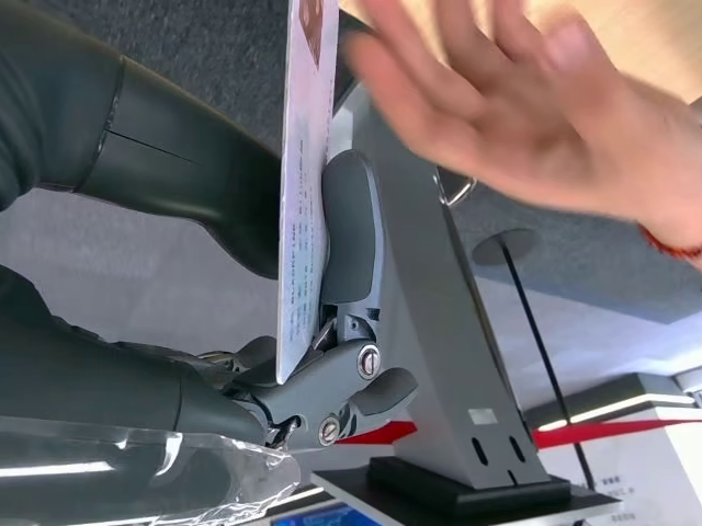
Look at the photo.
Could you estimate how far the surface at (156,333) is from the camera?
The depth is 2273mm.
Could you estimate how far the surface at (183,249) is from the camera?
The depth is 1736mm.
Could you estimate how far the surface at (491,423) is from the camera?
The depth is 921mm.
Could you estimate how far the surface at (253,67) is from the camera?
The depth is 1147mm.
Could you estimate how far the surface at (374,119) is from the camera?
The depth is 1237mm.
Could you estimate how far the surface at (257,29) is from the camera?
The depth is 1063mm.
